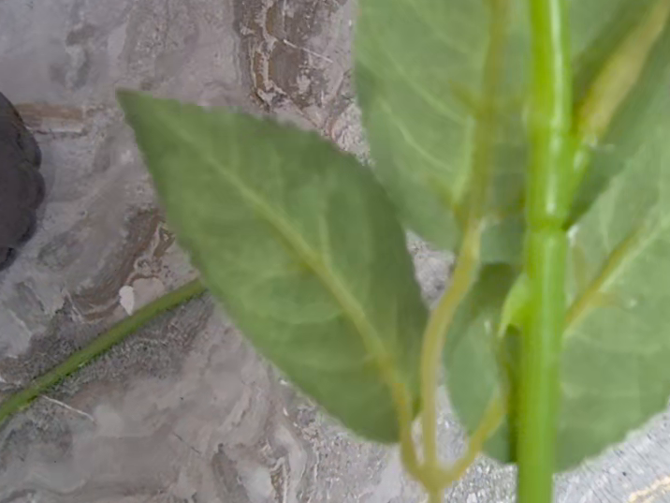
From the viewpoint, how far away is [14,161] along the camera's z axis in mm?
314

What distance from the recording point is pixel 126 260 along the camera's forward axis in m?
0.325

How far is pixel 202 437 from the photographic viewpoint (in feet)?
0.984

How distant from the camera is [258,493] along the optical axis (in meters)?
0.289

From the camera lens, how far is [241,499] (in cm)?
29.0

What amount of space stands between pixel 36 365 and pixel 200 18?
0.166 m

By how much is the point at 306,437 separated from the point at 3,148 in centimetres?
16.4

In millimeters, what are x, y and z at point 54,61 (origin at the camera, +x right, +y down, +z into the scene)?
(-122, -82, 354)

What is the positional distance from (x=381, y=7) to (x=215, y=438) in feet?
0.816

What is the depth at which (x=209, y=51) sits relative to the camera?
1.104ft

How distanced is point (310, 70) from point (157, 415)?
162 mm

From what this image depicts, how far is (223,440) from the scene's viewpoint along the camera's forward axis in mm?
297

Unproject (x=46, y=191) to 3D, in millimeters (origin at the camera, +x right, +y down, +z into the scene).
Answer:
(-123, -24, 341)

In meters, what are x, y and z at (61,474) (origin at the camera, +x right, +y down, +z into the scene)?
(-0.111, 0.091, 0.312)

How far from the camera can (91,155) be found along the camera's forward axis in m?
0.339

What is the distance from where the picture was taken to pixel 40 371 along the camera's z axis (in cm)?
32.4

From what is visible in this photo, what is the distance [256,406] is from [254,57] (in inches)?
6.04
